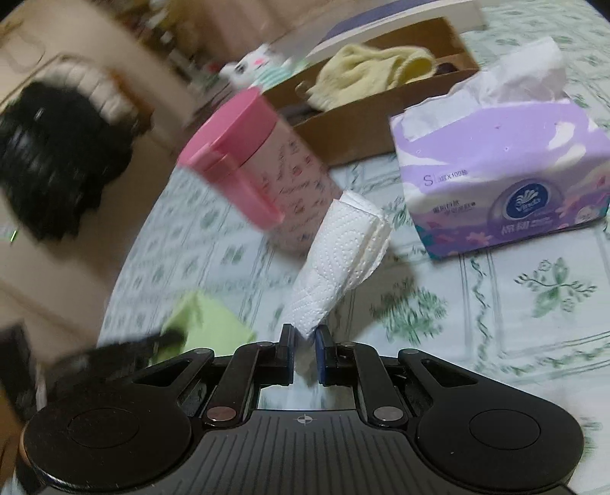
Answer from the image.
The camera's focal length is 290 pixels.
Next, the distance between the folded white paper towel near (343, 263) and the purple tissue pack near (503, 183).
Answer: approx. 95 mm
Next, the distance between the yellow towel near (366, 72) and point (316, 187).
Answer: approx. 198 mm
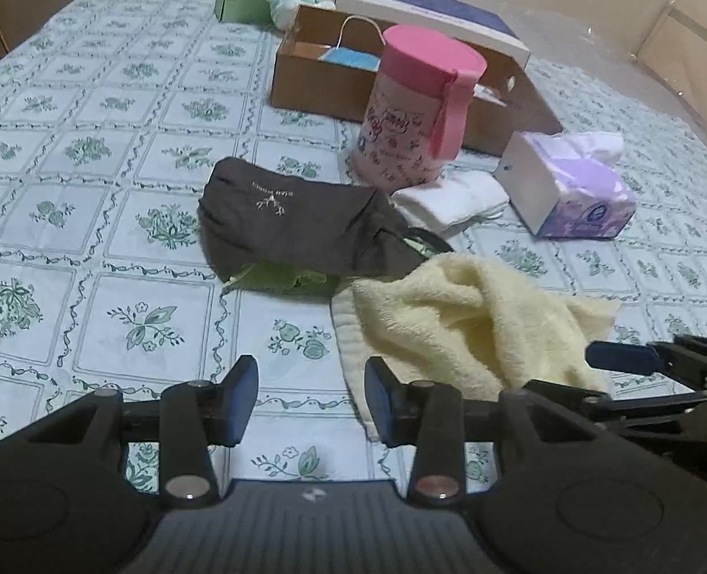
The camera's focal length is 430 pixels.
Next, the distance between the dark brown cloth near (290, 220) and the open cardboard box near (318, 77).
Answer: approx. 201 mm
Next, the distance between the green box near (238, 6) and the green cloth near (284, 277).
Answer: approx. 535 mm
